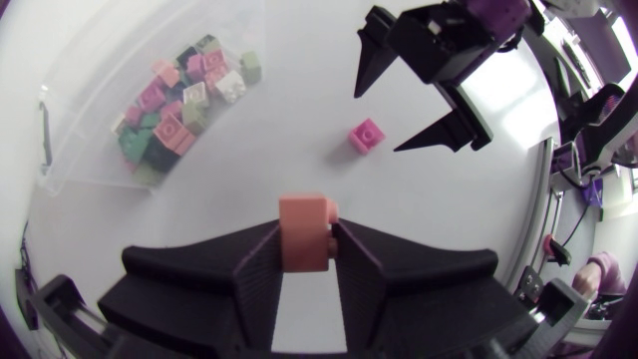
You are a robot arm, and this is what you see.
How far does the point at (192, 53) lie from the point of view of this shot?
Answer: 15.7 centimetres.
Estimate the camera's range to the salmon duplo brick at pixel (303, 224).
Answer: 8.4 centimetres.
For the point at (223, 42) and the point at (360, 93), whose distance to the camera is larger?
Answer: The point at (360, 93).
